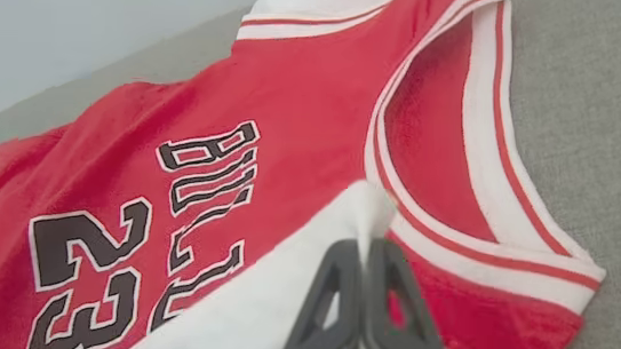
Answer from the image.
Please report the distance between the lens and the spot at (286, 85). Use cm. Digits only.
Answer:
31.7
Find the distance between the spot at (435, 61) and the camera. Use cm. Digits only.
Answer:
26.3
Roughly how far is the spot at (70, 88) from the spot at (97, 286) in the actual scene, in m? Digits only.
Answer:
0.287
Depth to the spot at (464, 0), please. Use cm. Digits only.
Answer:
25.4
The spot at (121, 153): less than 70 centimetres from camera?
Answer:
yep
